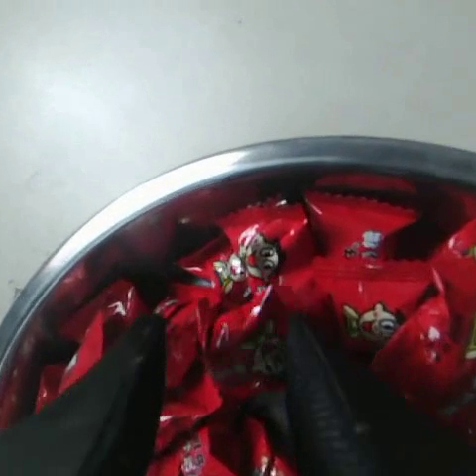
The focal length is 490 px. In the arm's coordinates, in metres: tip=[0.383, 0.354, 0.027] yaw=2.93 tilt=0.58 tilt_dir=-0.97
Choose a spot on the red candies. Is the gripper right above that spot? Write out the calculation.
Red candies: at (348, 297)
Going straight down, the gripper lands at: (256, 332)
Gap right in the picture ≈ 0.025 m
Gap up in the picture ≈ 0.012 m
Picture right, in the arm's axes = (cos(yaw), sin(yaw)) = (cos(2.93), sin(2.93)) = (-0.978, 0.210)
Picture up, in the arm's axes = (-sin(yaw), cos(yaw)) = (-0.210, -0.978)
Move = gap right · picture right + gap up · picture up = 0.025 · (-0.978, 0.210) + 0.012 · (-0.210, -0.978) = (-0.027, -0.006) m
Target = tip + move = (0.383, 0.354) + (-0.027, -0.006) = (0.356, 0.348) m
Distance to move = √((-0.027)² + (-0.006)²) = 0.028 m
Lined up (within 0.02 m)? 0.028 ≥ 0.02, so no
